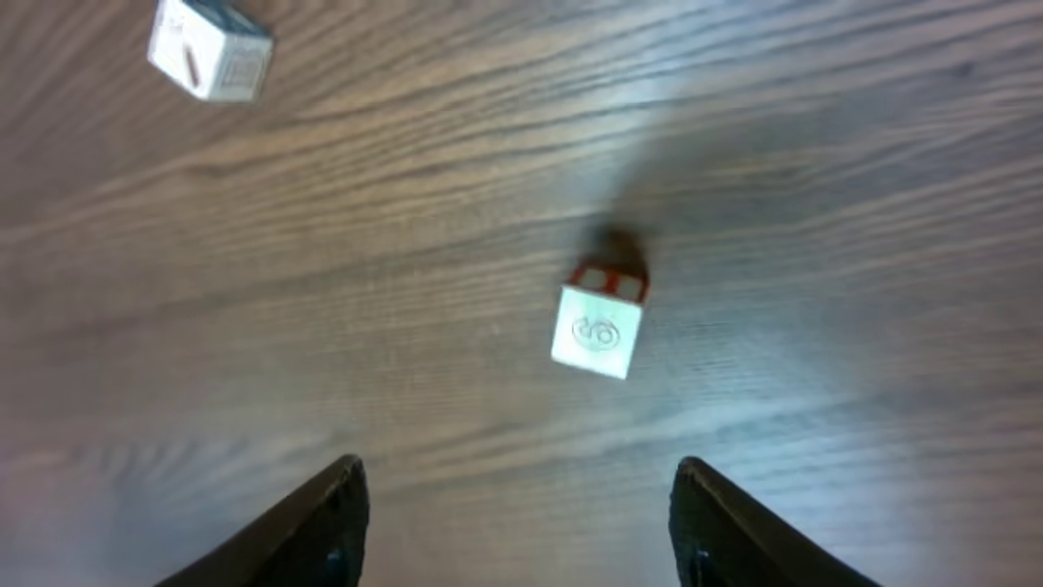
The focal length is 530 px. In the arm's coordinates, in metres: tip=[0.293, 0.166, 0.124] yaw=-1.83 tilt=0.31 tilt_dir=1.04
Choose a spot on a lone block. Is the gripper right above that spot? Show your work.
Lone block: pixel (594, 331)
Where the gripper would land: (601, 299)
Gap right in the picture ≈ -0.002 m
Gap up in the picture ≈ -0.013 m
Picture right, in the arm's axes = (cos(yaw), sin(yaw)) = (cos(-1.83), sin(-1.83)) = (-0.256, -0.967)
Picture up, in the arm's axes = (-sin(yaw), cos(yaw)) = (0.967, -0.256)
Move = gap right × picture right + gap up × picture up = -0.002 × (-0.256, -0.967) + (-0.013) × (0.967, -0.256) = (-0.012, 0.005) m
New position = tip + move = (0.293, 0.166) + (-0.012, 0.005) = (0.281, 0.171) m
Length of the move = √((-0.012)² + 0.005²) = 0.013 m
Lined up (within 0.02 m)? 0.013 < 0.02, so yes
